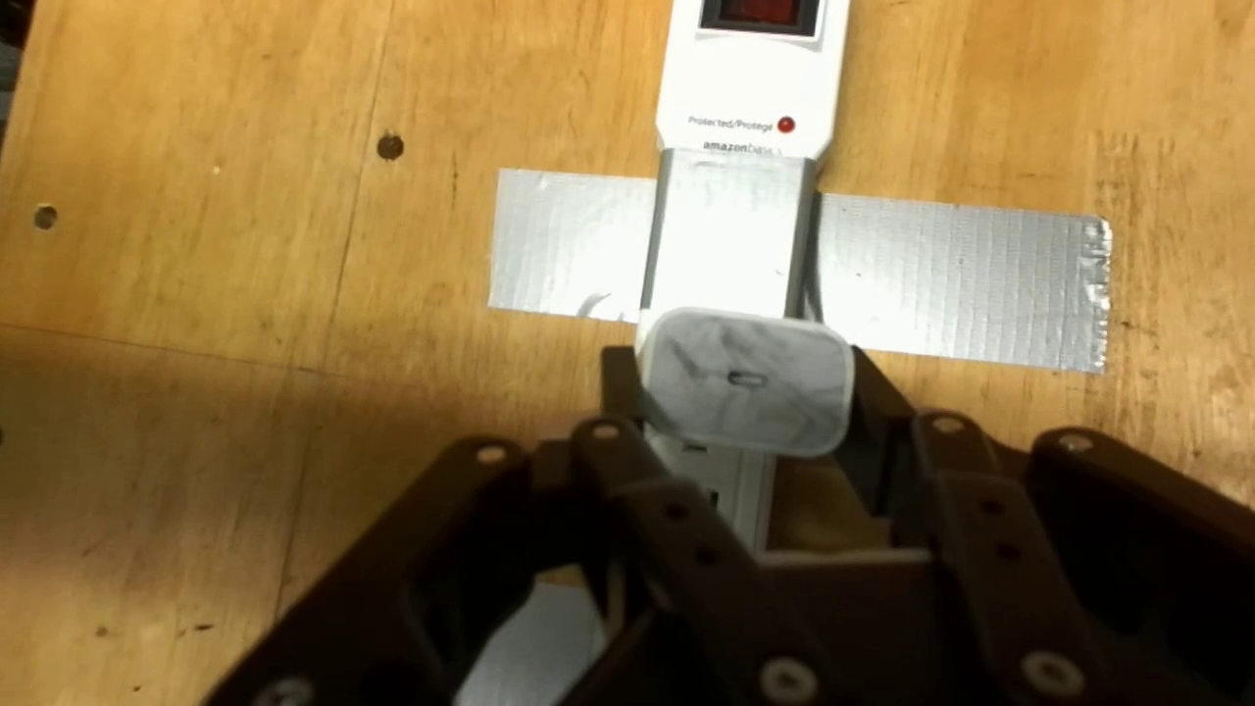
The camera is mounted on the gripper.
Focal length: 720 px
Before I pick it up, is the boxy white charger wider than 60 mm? nope
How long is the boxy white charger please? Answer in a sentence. Based on the photo, the length of the boxy white charger is estimated at 45 mm.
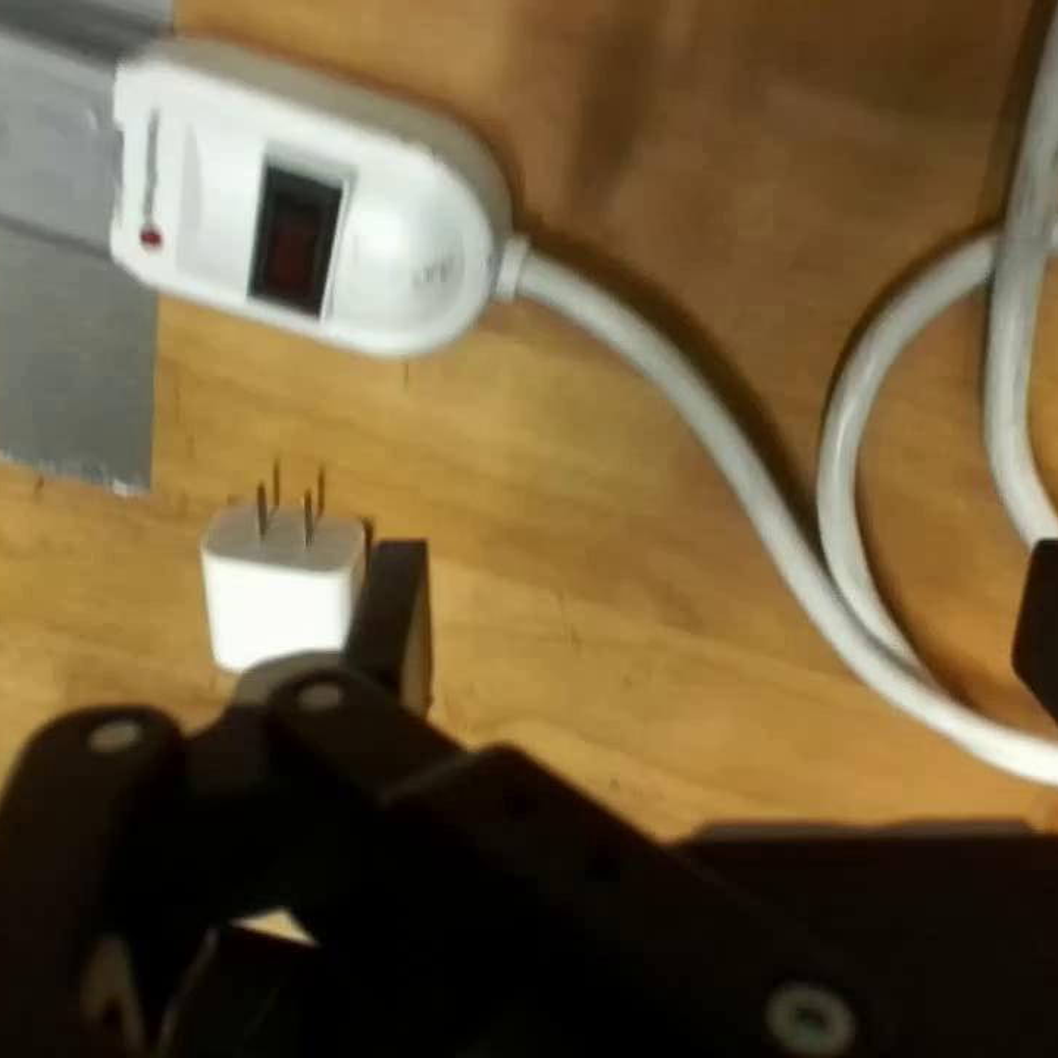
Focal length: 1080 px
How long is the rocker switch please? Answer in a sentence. Based on the photo, the length of the rocker switch is estimated at 28 mm.
